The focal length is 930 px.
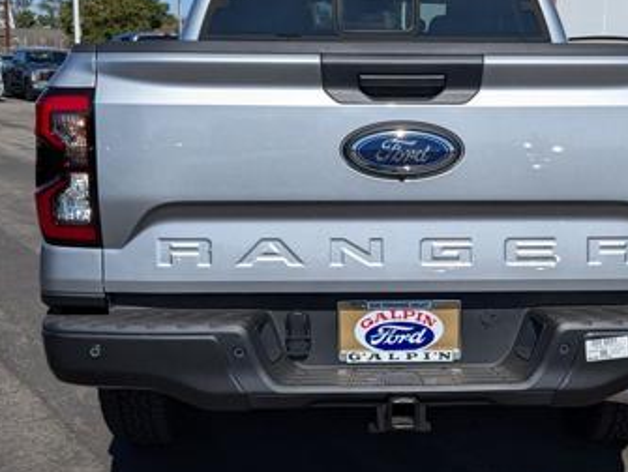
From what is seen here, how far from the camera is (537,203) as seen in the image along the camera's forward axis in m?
2.72

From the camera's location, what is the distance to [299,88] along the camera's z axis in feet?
8.76

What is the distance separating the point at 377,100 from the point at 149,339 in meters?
0.96

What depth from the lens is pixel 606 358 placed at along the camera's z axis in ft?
8.98

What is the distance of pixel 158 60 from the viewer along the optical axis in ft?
8.78

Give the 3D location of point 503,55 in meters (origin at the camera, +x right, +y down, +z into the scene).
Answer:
(0.55, -0.53, 2.67)

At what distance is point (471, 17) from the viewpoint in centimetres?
452

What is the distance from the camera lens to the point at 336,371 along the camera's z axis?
2.83 metres

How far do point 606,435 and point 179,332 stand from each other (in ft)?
6.82

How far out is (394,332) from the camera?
9.23 feet

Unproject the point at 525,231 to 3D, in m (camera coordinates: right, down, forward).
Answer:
(0.63, -0.01, 2.74)

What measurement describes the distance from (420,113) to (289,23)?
6.63ft

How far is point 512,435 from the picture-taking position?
4.15 metres

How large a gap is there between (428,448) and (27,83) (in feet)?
102

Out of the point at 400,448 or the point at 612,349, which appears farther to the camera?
the point at 400,448

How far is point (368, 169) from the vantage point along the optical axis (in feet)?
8.81

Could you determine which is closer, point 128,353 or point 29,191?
point 128,353

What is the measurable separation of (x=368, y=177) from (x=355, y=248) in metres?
0.22

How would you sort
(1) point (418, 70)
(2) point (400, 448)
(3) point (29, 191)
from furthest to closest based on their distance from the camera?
(3) point (29, 191) > (2) point (400, 448) > (1) point (418, 70)

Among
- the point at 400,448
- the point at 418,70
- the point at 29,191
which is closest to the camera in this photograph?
the point at 418,70

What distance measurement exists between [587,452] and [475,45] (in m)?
2.04

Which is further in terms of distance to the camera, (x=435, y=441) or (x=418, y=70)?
(x=435, y=441)

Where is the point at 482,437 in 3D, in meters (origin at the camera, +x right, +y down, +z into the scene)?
(0.76, 0.90, 4.15)
